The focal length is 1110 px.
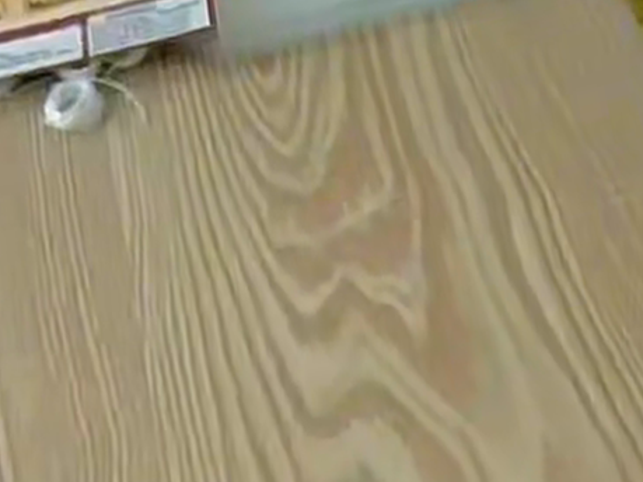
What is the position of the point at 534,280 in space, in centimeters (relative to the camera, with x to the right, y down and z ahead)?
(8.3, 1.5, 43.4)

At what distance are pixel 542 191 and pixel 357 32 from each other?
0.128 meters

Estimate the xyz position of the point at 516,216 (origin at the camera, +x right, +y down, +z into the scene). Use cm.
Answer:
(8.0, -1.0, 45.4)

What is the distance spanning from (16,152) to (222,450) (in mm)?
175

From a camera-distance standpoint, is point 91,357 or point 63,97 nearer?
point 91,357

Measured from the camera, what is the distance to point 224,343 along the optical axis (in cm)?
43.0

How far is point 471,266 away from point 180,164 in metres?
0.138

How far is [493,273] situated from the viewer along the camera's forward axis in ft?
1.436

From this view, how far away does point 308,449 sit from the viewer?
1.310ft

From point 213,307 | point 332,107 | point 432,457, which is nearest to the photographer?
point 432,457

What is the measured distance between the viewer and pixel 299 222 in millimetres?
461

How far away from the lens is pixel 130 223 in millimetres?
470

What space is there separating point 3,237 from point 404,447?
19.1 centimetres

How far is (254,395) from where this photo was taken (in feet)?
1.361

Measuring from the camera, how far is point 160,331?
0.437m

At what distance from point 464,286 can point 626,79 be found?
0.137 meters

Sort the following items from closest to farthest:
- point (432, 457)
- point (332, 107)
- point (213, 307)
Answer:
1. point (432, 457)
2. point (213, 307)
3. point (332, 107)

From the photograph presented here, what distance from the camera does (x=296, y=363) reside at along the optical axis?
42.1 cm

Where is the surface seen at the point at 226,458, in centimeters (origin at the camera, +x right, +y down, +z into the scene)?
(-3.3, 7.6, 40.1)

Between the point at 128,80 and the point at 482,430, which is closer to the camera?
the point at 482,430

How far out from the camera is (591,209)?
453 mm

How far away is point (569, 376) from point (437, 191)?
99 mm

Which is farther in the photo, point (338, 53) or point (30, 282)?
point (338, 53)
